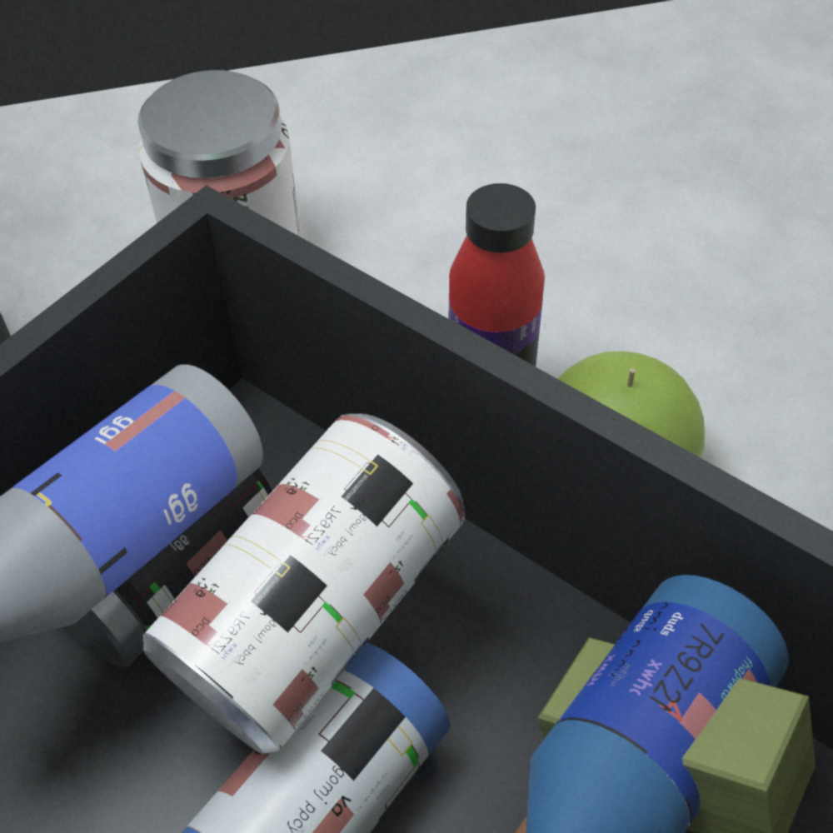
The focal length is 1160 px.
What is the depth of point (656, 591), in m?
0.44
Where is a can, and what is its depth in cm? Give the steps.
Location: (307, 580)
Edges: (247, 520), (374, 631)
Size in the image = √((374 - 247)² + (631 - 520)²) = 169 px
Actual size ≈ 6.4 cm
Depth = focal length × actual size / size in the image = 1160 × 6.4 / 169 = 43.9 cm
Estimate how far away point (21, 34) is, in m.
2.15
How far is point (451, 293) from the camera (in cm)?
53.0
